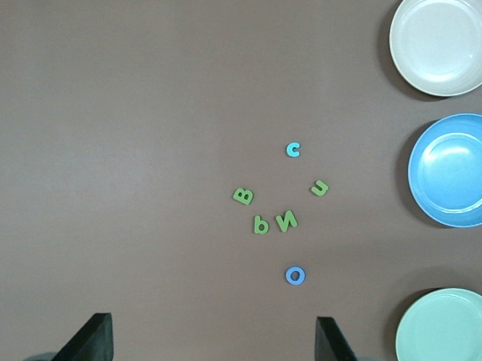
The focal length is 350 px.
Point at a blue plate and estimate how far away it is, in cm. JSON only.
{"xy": [463, 159], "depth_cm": 61.6}
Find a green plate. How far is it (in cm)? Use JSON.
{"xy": [452, 334], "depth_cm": 63.0}
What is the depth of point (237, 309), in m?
0.632
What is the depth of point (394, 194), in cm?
62.4
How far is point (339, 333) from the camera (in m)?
0.132
